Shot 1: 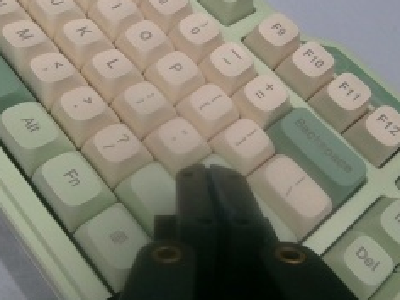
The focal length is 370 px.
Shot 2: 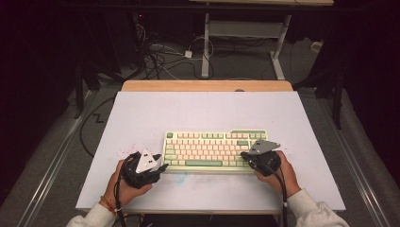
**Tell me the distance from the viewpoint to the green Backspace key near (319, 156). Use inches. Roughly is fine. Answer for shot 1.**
Estimated at 5 inches.

